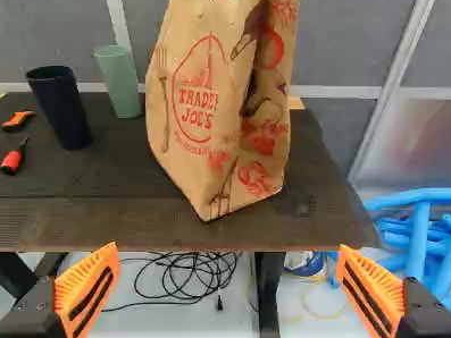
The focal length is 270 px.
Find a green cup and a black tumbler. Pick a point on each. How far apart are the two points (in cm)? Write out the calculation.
Green cup: pixel (119, 83), depth ≈ 68.8 cm
Black tumbler: pixel (59, 107), depth ≈ 56.4 cm
Offset across the image ≈ 12.7 cm
Depth offset = 68.8 − 56.4 = 12.4 cm
Total distance = √(offset across the image² + depth offset²) = √(12.7² + 12.4²) = 17.7 cm
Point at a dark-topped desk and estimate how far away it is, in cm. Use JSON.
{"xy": [3, 218], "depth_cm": 47.1}
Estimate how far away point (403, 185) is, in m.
1.20
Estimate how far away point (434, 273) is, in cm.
101.1
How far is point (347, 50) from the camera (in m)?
0.84
